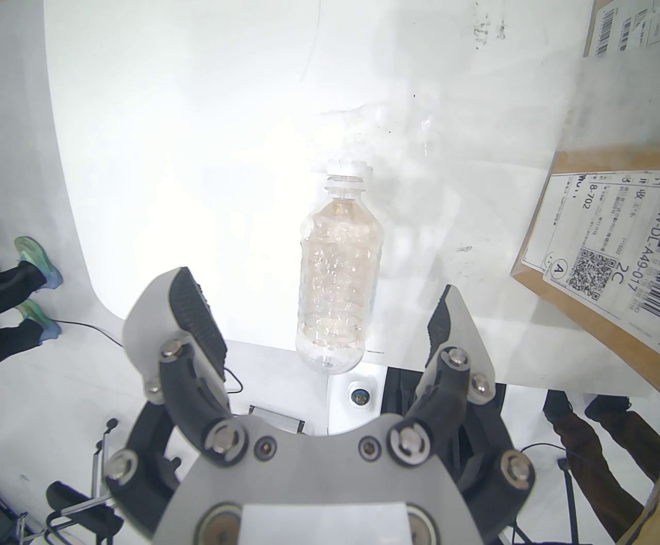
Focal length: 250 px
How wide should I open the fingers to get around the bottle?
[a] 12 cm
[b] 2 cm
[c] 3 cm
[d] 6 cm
d

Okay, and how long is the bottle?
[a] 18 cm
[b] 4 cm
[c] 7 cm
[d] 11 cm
a

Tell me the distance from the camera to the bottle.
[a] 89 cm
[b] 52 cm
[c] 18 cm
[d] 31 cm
c

